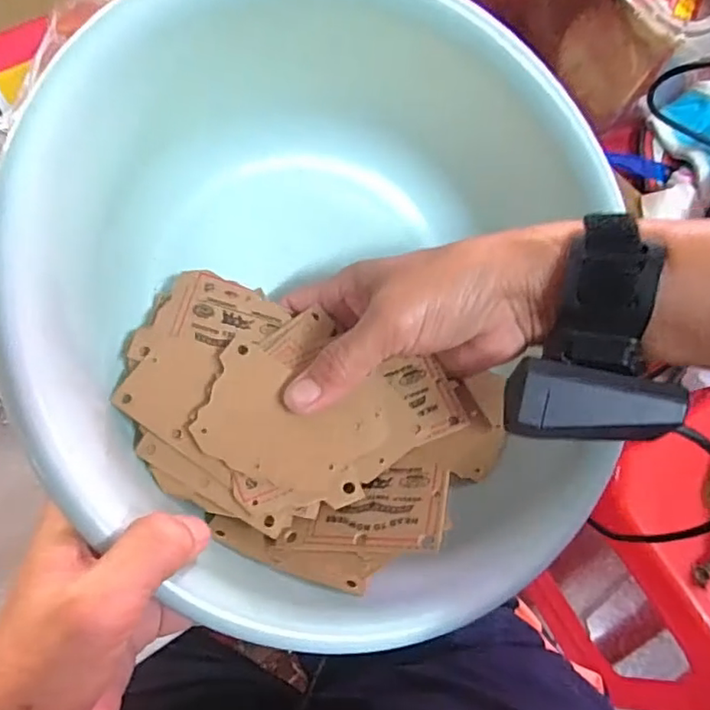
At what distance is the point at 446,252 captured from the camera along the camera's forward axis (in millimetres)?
265

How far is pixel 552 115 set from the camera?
319mm

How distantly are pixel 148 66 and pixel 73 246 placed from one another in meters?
0.083

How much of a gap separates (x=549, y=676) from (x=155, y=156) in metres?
0.422

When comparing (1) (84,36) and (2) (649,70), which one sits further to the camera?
(2) (649,70)

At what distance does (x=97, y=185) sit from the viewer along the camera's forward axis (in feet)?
0.867

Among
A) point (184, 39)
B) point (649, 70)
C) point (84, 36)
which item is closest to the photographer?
point (84, 36)

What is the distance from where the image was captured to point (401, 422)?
288mm

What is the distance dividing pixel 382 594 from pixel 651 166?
454 mm

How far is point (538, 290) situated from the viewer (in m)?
0.258

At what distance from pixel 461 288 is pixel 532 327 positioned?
0.041m

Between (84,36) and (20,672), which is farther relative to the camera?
(84,36)

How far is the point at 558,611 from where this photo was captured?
35.30 inches

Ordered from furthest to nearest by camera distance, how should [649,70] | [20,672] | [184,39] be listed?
[649,70]
[184,39]
[20,672]

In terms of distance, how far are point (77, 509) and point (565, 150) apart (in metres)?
0.291

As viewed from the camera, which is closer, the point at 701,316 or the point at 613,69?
the point at 701,316

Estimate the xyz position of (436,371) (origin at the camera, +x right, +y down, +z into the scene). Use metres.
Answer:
(0.041, 0.010, 0.303)

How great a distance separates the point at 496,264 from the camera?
0.841 feet

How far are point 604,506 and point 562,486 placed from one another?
17.47 inches

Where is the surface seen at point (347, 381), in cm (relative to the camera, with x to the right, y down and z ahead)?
(-0.4, 1.3, 27.0)

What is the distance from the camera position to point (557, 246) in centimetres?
25.4

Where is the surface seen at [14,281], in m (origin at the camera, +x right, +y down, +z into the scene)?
(-0.123, -0.026, 0.213)

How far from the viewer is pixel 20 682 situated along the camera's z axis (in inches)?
6.71
